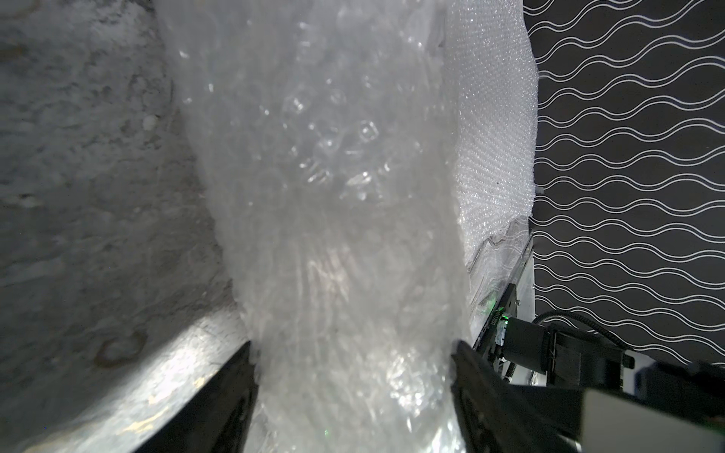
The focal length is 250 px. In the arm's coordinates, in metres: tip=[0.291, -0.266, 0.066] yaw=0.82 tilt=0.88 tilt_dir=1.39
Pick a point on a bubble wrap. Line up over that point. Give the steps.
Bubble wrap: pixel (489, 59)
Going straight down, the gripper lands at: (282, 314)
Gap right in the picture ≈ 0.263 m
Gap up in the picture ≈ 0.214 m
Picture right, in the arm's axes = (cos(yaw), sin(yaw)) = (cos(0.82), sin(0.82)) = (0.682, 0.731)
Picture up, in the arm's axes = (-sin(yaw), cos(yaw)) = (-0.731, 0.682)
Move = gap right × picture right + gap up × picture up = 0.263 × (0.682, 0.731) + 0.214 × (-0.731, 0.682) = (0.023, 0.338) m
Goal = tip + move = (0.291, -0.266) + (0.023, 0.338) = (0.314, 0.072) m
Distance to move = √(0.023² + 0.338²) = 0.339 m
Lined up before the move (within 0.02 m)? 0.339 ≥ 0.02, so no
